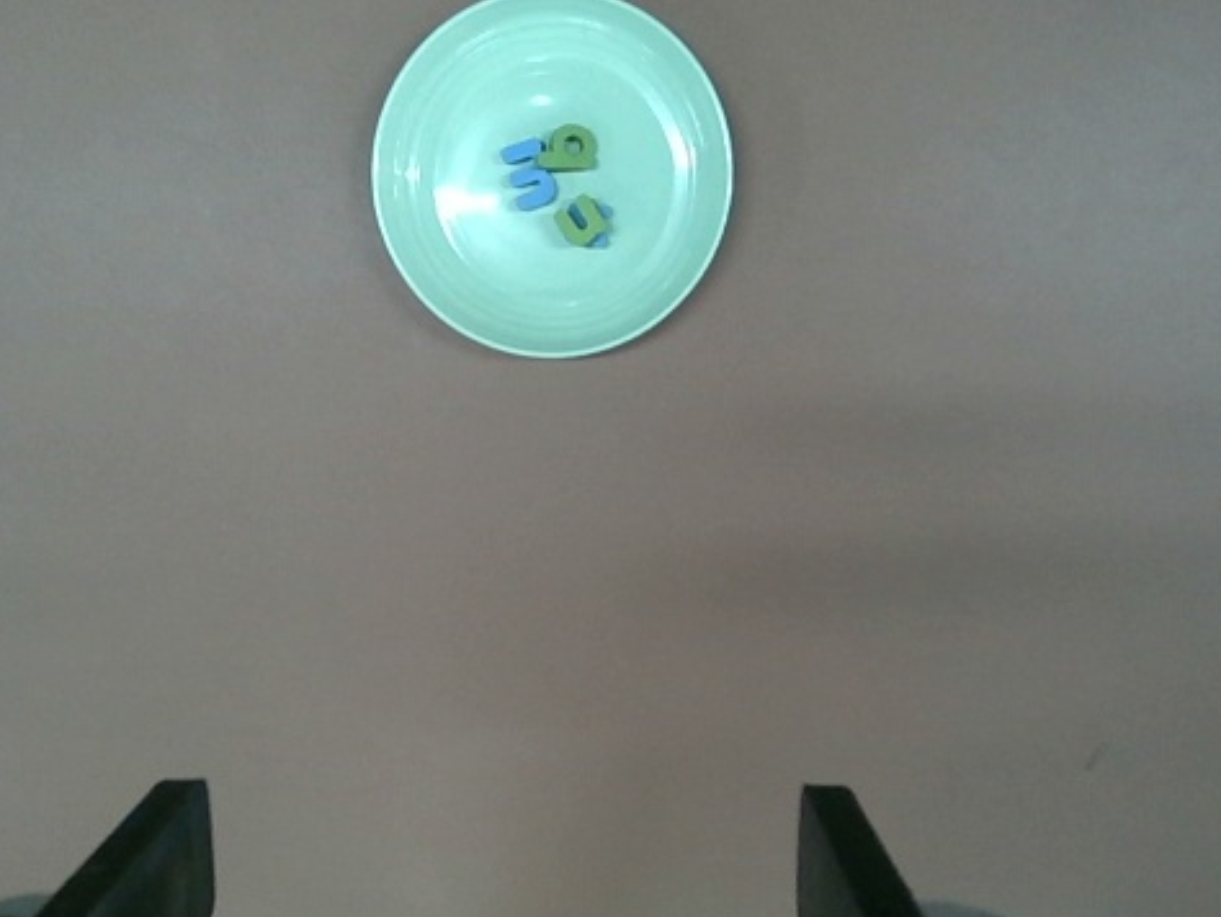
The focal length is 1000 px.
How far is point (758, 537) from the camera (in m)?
0.608
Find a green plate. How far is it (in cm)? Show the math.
Pixel: (526, 65)
Edges: (372, 172), (730, 172)
Apparent size = 730 - 372 = 358 px
Real size ≈ 19.9 cm
Depth = focal length * real size / apparent size = 1000 * 19.9 / 358 = 55.6 cm
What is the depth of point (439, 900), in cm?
65.0
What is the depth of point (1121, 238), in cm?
57.7
